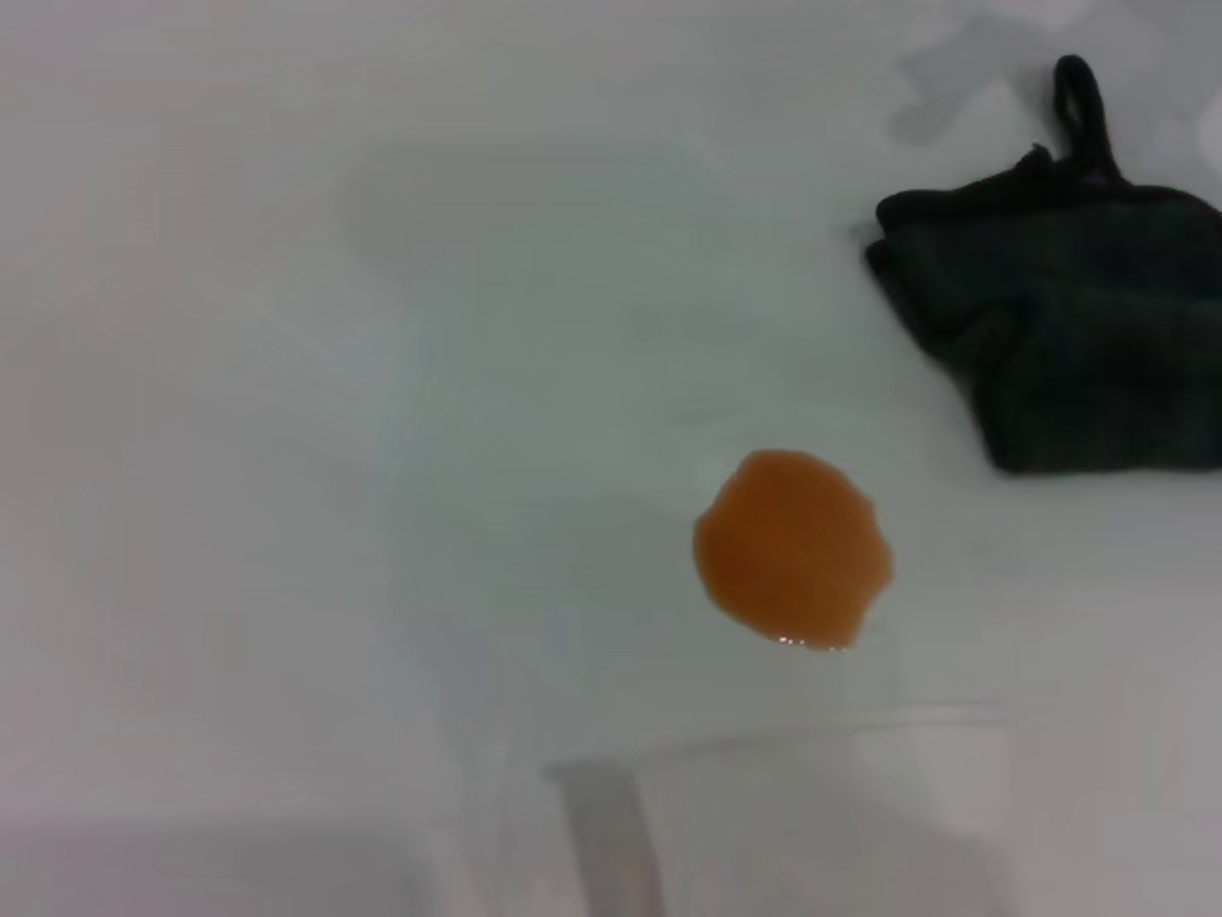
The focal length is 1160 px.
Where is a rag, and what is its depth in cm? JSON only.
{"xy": [1068, 323], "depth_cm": 29.6}
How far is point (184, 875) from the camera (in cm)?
22.7
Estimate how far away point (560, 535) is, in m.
0.274
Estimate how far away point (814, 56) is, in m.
0.366
